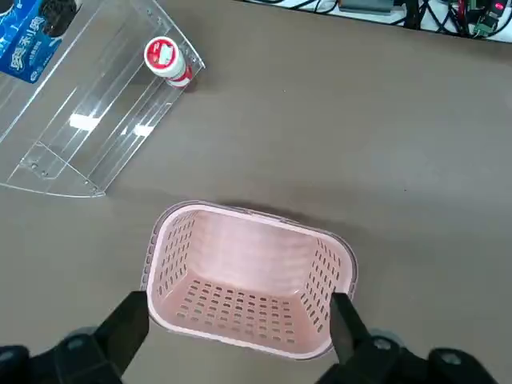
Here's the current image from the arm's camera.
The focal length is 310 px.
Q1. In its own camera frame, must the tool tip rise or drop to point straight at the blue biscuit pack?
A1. Up

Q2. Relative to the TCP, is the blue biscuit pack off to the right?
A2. No

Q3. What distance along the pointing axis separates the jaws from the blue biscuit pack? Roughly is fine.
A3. Around 21 centimeters

